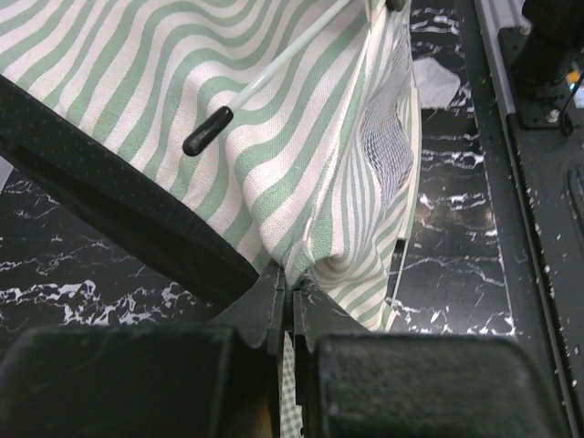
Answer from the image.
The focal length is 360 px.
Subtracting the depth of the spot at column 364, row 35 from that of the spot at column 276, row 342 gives -3.2in.
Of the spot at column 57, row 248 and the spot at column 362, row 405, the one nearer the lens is the spot at column 362, row 405.
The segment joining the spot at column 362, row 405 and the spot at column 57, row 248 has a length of 22.0in.
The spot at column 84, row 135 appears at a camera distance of 6.7in.
